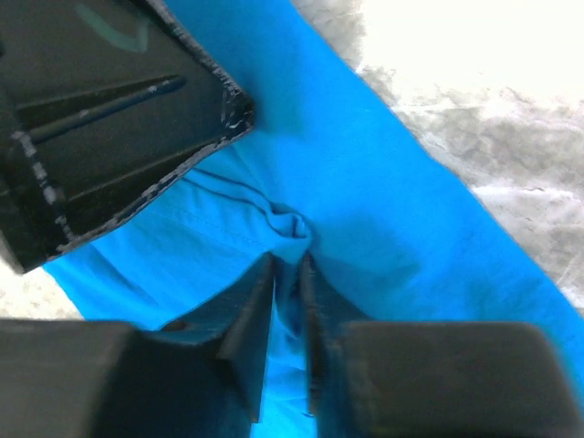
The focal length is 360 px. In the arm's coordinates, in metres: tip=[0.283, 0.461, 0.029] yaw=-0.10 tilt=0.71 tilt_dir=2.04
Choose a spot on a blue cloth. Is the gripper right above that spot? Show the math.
Blue cloth: pixel (331, 180)
Spot straight below the gripper: (286, 261)
Offset right in the picture ≈ 0.019 m
Offset up in the picture ≈ 0.036 m
Picture right, in the arm's axes = (cos(yaw), sin(yaw)) = (cos(-0.10), sin(-0.10)) = (0.995, -0.100)
Picture up, in the arm's axes = (-sin(yaw), cos(yaw)) = (0.100, 0.995)
Move = offset right × picture right + offset up × picture up = 0.019 × (0.995, -0.100) + 0.036 × (0.100, 0.995) = (0.023, 0.034) m
Target = tip + move = (0.283, 0.461) + (0.023, 0.034) = (0.306, 0.495) m
Distance to move = √(0.023² + 0.034²) = 0.041 m
Lined up (within 0.02 m)? 0.041 ≥ 0.02, so no
